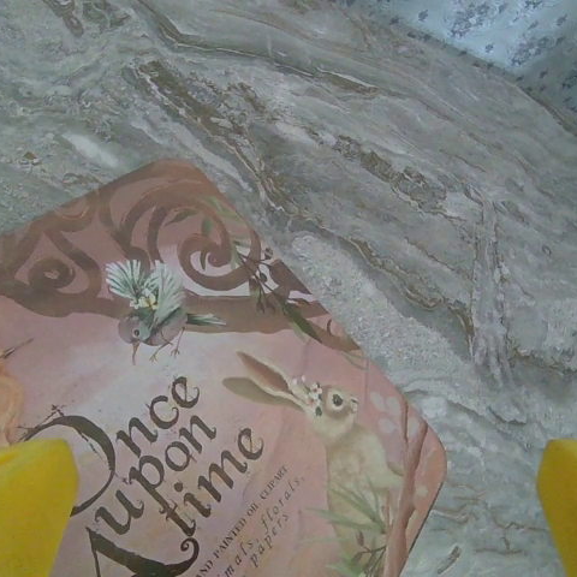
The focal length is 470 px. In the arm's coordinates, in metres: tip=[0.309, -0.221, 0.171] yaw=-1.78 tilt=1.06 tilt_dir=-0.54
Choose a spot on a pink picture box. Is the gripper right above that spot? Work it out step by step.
Pink picture box: pixel (149, 397)
Going straight down, the gripper lands at: (194, 500)
Gap right in the image ≈ -0.019 m
Gap up in the image ≈ 0.030 m
Image right, in the arm's axes = (cos(yaw), sin(yaw)) = (cos(-1.78), sin(-1.78)) = (-0.208, -0.978)
Image up, in the arm's axes = (-sin(yaw), cos(yaw)) = (0.978, -0.208)
Move = gap right · image right + gap up · image up = -0.019 · (-0.208, -0.978) + 0.030 · (0.978, -0.208) = (0.033, 0.012) m
New position = tip + move = (0.309, -0.221) + (0.033, 0.012) = (0.342, -0.209) m
Length of the move = √(0.033² + 0.012²) = 0.035 m
Lined up (within 0.02 m)? 0.035 ≥ 0.02, so no
